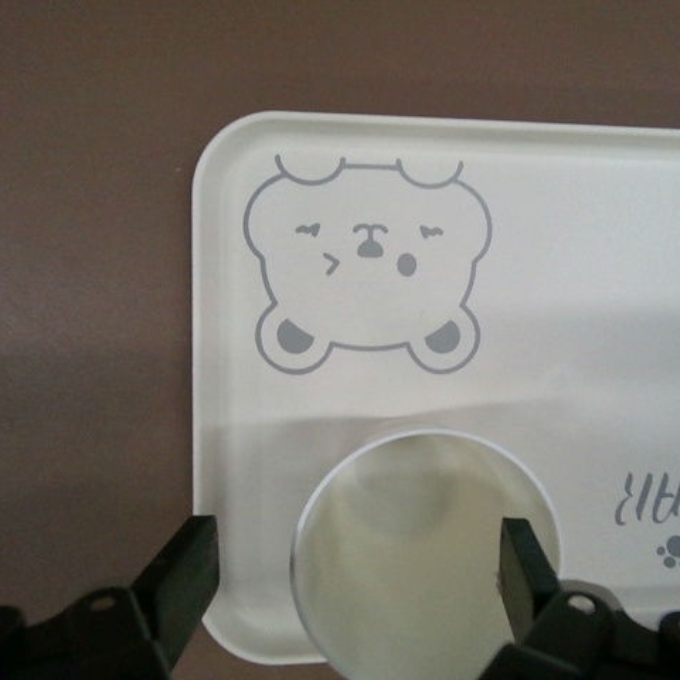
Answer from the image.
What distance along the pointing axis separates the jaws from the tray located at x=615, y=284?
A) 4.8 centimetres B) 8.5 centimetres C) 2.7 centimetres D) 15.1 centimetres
B
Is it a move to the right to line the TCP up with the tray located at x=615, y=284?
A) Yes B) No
A
